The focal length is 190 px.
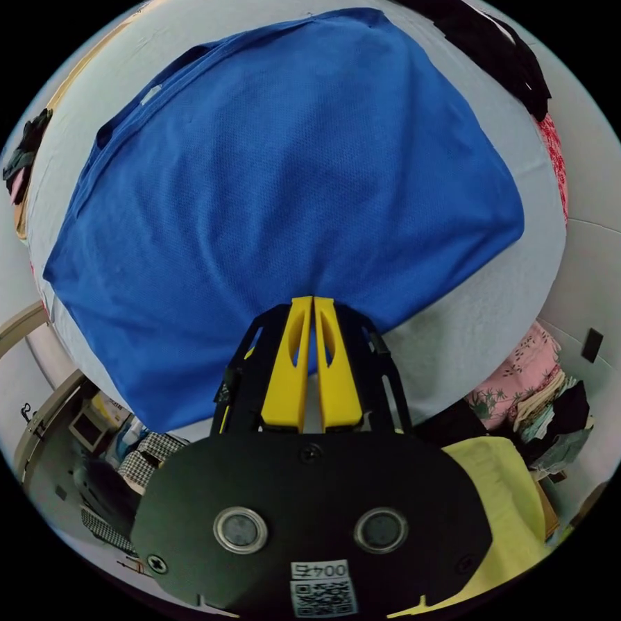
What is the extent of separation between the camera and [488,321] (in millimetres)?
253

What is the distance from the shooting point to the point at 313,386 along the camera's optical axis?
10.11 inches

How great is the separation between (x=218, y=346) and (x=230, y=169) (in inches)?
8.26

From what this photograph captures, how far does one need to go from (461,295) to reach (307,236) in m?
0.238

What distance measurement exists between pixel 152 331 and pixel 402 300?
340 millimetres

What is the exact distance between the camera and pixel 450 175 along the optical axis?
0.524 ft

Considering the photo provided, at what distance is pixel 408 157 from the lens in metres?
0.157

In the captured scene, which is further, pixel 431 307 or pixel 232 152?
pixel 431 307

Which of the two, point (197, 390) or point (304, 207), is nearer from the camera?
point (304, 207)

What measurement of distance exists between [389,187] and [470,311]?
0.750 ft

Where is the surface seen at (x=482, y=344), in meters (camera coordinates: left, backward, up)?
(-0.317, -0.269, -0.064)

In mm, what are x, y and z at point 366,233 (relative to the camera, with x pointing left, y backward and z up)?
(-59, -192, 82)

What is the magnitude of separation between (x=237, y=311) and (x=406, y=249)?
0.682ft

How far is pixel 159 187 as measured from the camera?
0.159 metres

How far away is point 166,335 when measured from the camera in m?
0.226

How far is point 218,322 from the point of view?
22.3 centimetres

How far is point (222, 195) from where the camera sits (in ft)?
0.563

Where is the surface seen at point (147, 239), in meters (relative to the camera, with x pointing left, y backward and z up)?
(0.202, -0.180, 0.086)

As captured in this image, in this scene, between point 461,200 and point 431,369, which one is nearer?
point 461,200

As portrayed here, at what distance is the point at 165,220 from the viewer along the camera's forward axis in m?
0.175

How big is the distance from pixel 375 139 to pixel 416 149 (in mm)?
51
